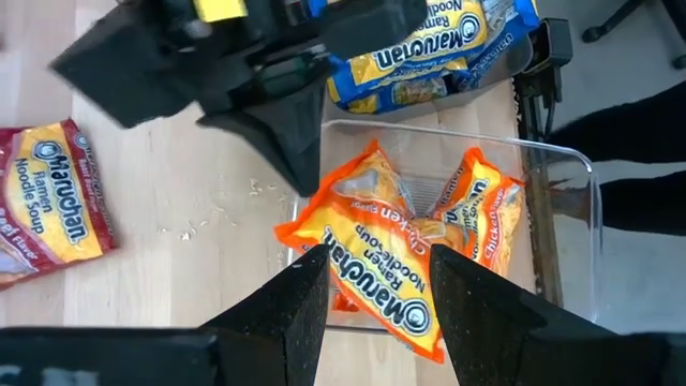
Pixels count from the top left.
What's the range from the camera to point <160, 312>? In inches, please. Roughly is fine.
13 inches.
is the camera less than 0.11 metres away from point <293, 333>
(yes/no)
Yes.
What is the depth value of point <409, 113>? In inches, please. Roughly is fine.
15 inches.
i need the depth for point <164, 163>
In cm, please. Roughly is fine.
35 centimetres.
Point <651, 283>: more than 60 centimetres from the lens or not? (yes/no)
Yes.
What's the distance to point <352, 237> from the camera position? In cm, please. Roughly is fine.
23 centimetres.
